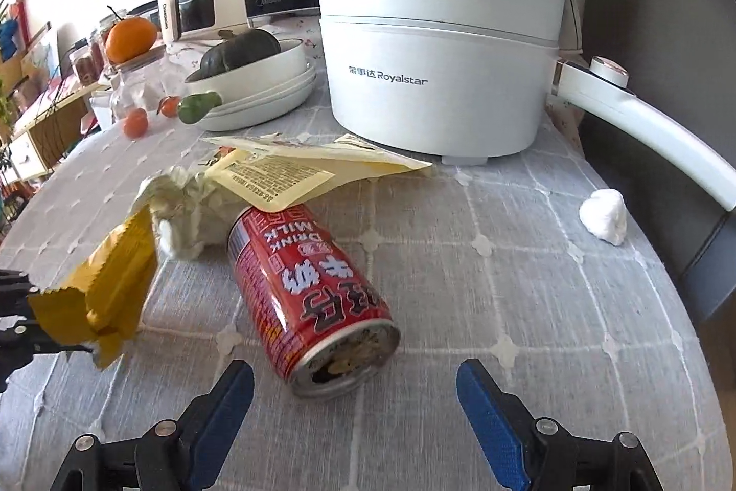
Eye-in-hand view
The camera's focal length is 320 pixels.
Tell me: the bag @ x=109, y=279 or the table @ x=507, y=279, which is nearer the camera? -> the bag
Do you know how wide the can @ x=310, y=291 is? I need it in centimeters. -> around 4.7cm
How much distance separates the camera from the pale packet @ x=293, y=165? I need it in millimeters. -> around 164mm
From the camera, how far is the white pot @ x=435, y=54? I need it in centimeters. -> around 16.5cm
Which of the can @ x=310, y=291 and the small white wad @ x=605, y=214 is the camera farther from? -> the small white wad
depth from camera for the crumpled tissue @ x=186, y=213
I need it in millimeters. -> around 157mm
